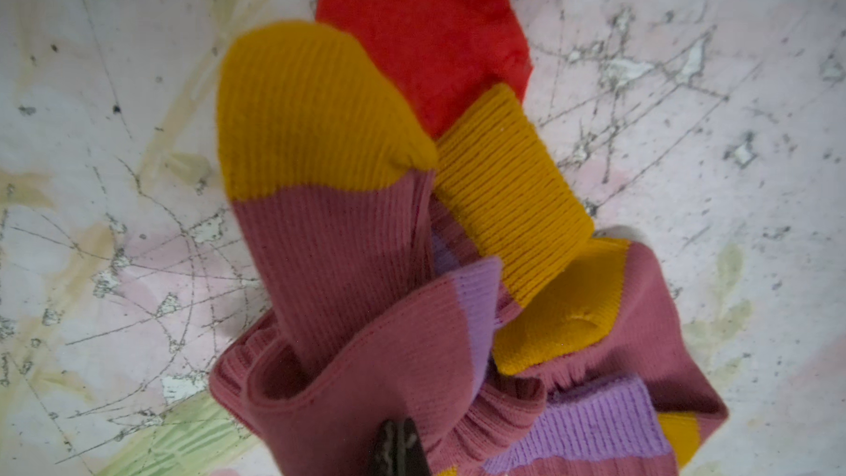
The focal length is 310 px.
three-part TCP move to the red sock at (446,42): Right: 1.6 centimetres, up: 10.1 centimetres, forward: 5.8 centimetres.
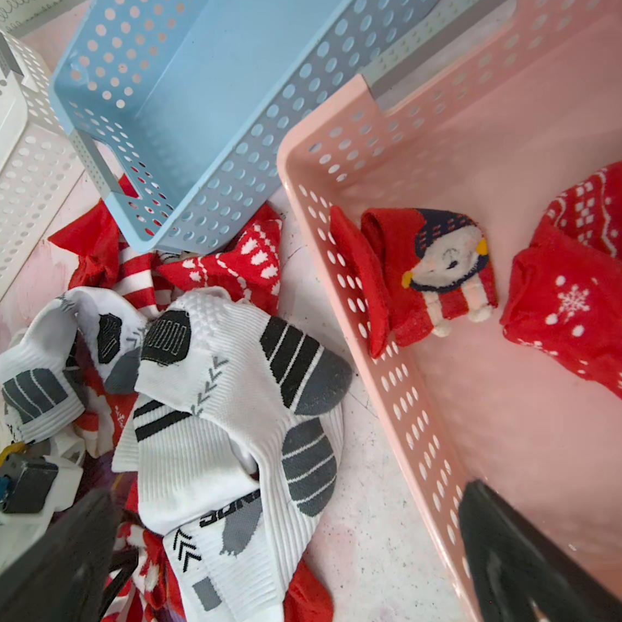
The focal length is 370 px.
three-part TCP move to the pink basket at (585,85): Right: 18.0 centimetres, up: 9.6 centimetres, forward: 18.9 centimetres.
